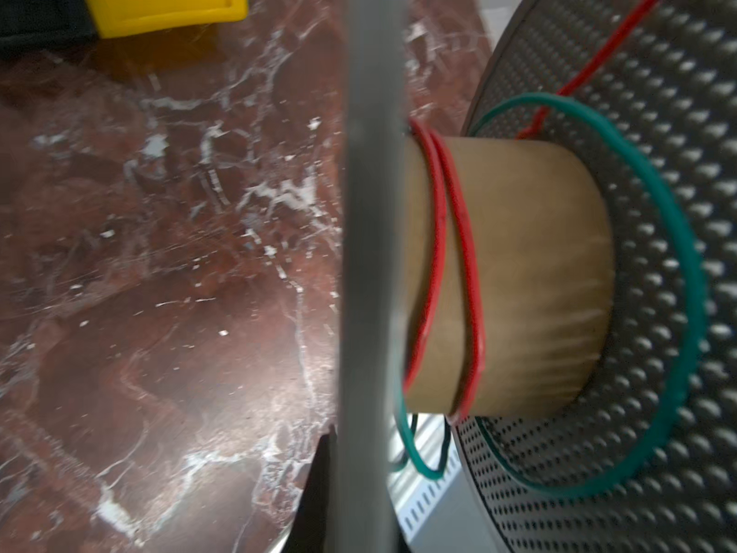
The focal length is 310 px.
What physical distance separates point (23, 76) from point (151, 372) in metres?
0.221

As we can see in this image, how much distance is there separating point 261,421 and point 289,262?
143 millimetres

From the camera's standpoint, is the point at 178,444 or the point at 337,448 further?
the point at 178,444

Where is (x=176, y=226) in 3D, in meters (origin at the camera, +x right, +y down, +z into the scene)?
(-0.165, -0.039, 0.253)

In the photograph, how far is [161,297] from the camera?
0.243 m

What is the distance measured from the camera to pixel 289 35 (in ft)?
1.074

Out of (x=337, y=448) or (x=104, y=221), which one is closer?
(x=337, y=448)

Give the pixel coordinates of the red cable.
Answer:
(468, 244)

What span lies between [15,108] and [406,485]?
1.570ft

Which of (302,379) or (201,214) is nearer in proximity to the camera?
(201,214)

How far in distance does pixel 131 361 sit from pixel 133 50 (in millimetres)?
238

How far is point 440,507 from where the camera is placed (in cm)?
39.5

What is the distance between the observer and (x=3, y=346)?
0.190 metres

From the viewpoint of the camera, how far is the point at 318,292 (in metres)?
0.325

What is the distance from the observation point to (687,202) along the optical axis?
0.063m

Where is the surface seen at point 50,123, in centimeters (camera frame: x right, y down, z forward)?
(-23.4, -10.5, 21.1)

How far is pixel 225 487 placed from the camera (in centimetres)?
26.1

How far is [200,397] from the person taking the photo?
0.255 metres
